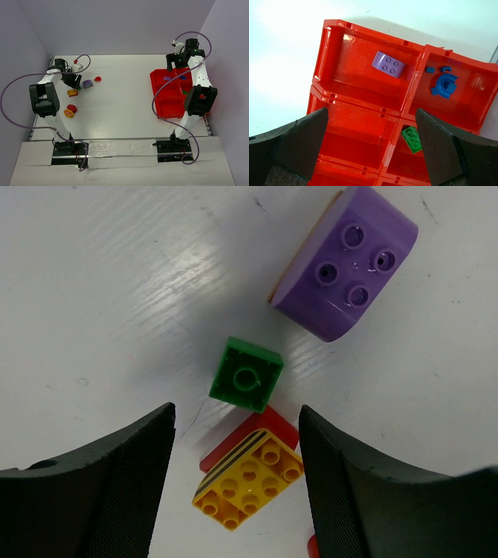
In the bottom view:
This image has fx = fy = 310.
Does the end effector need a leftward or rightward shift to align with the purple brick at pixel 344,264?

Right

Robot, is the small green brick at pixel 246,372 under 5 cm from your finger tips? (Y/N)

Y

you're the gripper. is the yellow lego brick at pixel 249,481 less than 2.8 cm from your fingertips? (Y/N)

N

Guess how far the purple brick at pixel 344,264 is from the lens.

12.0 cm

